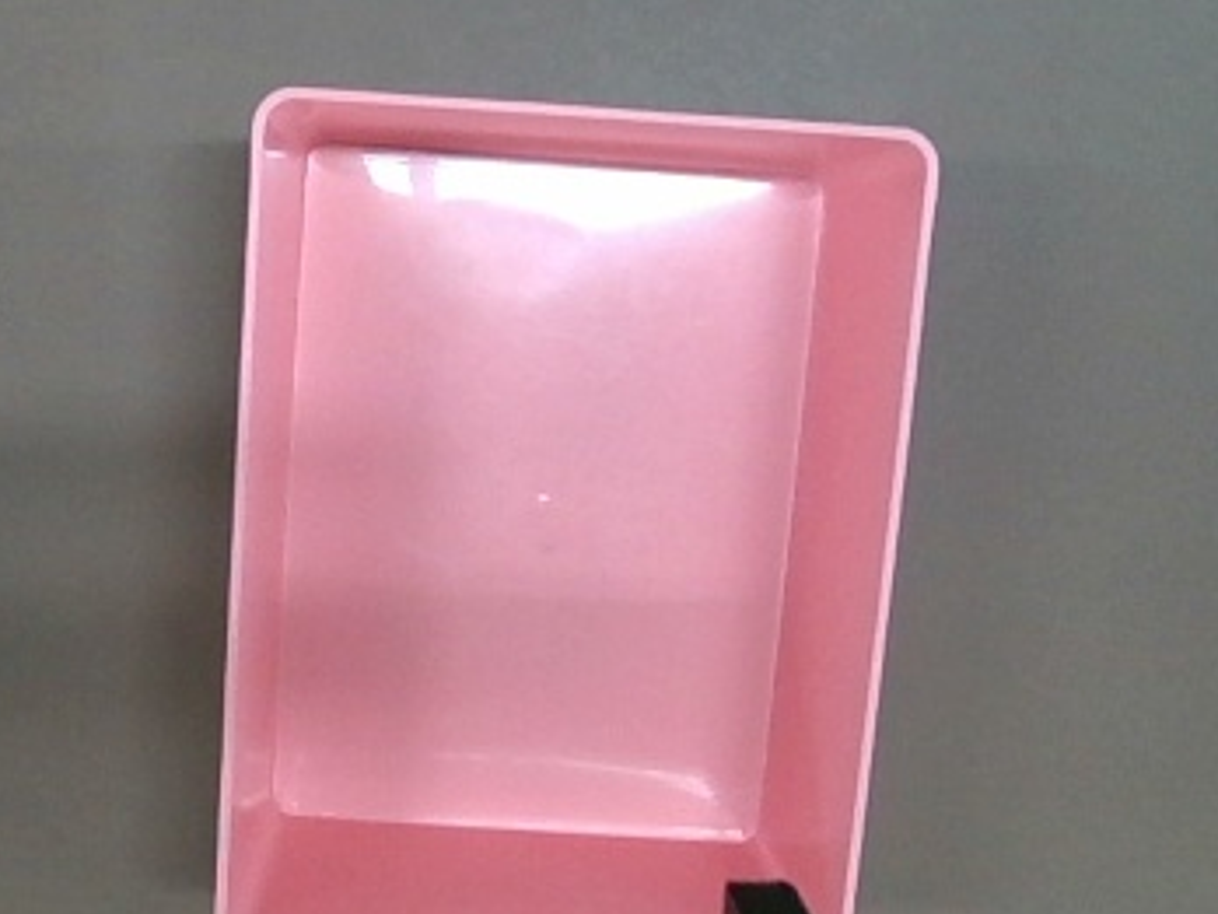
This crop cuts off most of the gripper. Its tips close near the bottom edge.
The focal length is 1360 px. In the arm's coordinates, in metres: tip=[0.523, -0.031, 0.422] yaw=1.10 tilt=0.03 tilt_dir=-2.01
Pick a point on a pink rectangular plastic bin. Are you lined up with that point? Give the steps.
Pink rectangular plastic bin: pixel (582, 358)
Going straight down, the gripper lands at: (405, 439)
Offset right in the picture ~ 0.076 m
Offset up in the picture ~ 0.034 m
Picture right, in the arm's axes = (cos(yaw), sin(yaw)) = (cos(1.10), sin(1.10)) = (0.454, 0.891)
Picture up, in the arm's axes = (-sin(yaw), cos(yaw)) = (-0.891, 0.454)
Move = offset right * picture right + offset up * picture up = 0.076 * (0.454, 0.891) + 0.034 * (-0.891, 0.454) = (0.004, 0.083) m
Target = tip + move = (0.523, -0.031) + (0.004, 0.083) = (0.527, 0.052) m
Distance to move = sqrt(0.004**2 + 0.083**2) = 0.083 m
Lined up (within 0.02 m)? 0.083 >= 0.02, so no
